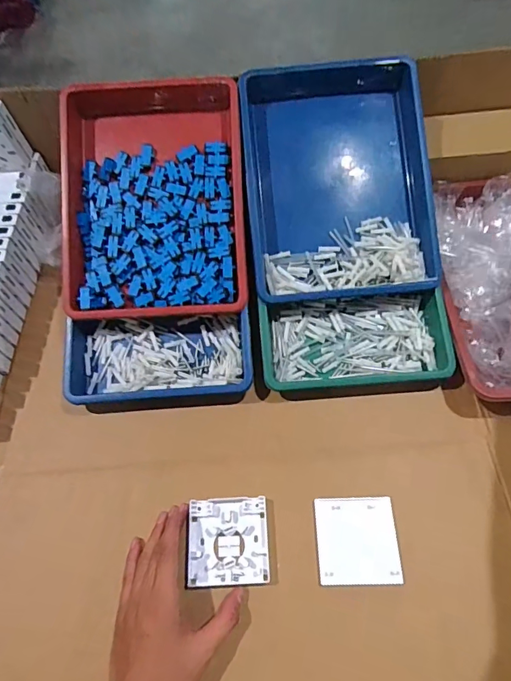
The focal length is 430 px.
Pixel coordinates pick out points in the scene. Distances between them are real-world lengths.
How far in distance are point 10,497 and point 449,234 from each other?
676 millimetres

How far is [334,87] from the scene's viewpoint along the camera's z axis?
0.599 m

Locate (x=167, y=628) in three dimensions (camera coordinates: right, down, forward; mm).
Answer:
(-80, 265, 395)

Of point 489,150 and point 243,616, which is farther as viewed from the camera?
point 489,150

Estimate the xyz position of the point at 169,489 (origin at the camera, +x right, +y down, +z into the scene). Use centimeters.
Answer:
(-10.1, 17.5, 50.5)

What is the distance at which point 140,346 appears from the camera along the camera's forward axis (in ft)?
1.895

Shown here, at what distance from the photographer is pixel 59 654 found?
45.0 centimetres

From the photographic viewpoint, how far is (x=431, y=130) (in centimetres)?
64.5

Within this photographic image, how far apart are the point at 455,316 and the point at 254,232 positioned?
0.281m

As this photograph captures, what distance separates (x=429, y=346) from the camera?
561 millimetres

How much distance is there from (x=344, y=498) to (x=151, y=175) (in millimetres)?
490

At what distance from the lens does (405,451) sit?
1.706 feet

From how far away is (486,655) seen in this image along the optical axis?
419 mm

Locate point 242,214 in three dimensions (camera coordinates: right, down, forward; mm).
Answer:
(-18, -164, 560)

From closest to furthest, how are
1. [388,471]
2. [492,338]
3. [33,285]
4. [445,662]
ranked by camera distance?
[445,662], [388,471], [492,338], [33,285]

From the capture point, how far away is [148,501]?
50.5 cm

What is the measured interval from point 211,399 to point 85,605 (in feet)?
0.869

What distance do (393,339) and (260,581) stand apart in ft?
1.088

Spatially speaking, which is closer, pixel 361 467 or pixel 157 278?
pixel 361 467

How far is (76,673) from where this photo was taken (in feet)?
1.444

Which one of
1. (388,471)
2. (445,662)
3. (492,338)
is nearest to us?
(445,662)

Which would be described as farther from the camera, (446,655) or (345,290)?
(345,290)

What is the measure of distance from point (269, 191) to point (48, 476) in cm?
46.9
